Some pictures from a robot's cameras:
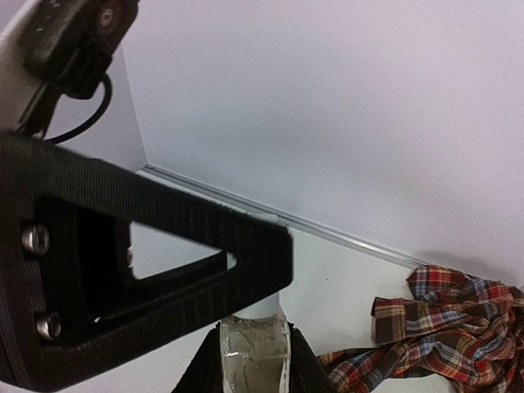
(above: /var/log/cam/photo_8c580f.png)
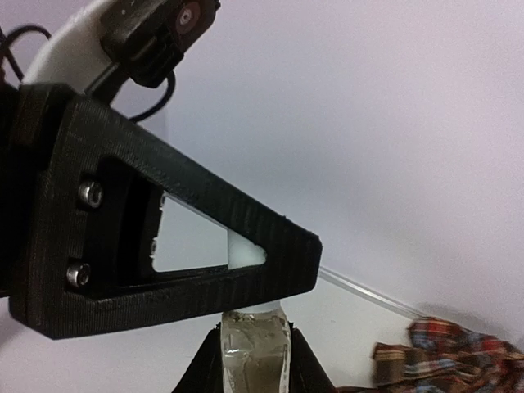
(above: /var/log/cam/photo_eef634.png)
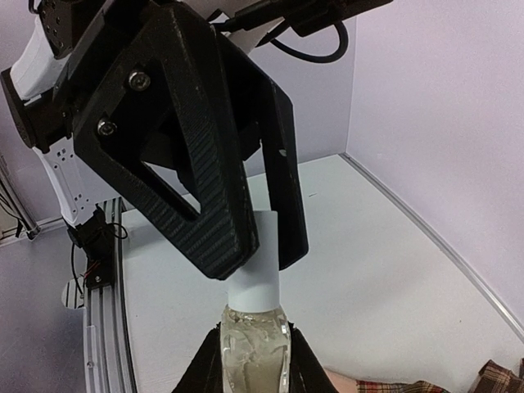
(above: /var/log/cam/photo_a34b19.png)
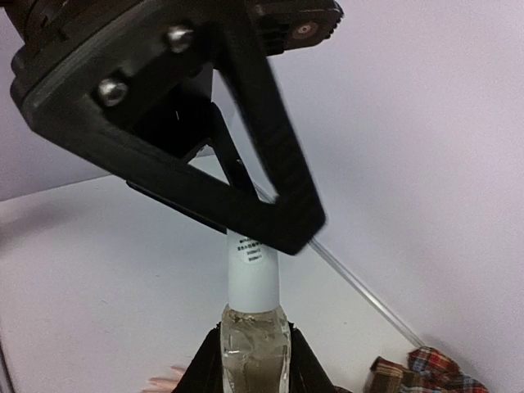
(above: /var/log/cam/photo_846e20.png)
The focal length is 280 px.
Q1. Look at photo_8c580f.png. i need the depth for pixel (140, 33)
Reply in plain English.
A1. From where the picture was taken, pixel (140, 33) is about 59 centimetres away.

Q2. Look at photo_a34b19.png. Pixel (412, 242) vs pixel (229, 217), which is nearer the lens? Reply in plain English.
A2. Of pixel (412, 242) and pixel (229, 217), nearest the camera position is pixel (229, 217).

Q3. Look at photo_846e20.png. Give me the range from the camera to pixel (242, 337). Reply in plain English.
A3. The range from the camera to pixel (242, 337) is 7 centimetres.

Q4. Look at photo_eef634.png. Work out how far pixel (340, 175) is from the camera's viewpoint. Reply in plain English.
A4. Measured from the camera, pixel (340, 175) is 59 centimetres away.

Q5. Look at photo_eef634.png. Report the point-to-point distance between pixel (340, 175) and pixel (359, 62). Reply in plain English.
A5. The segment joining pixel (340, 175) and pixel (359, 62) has a length of 24 centimetres.

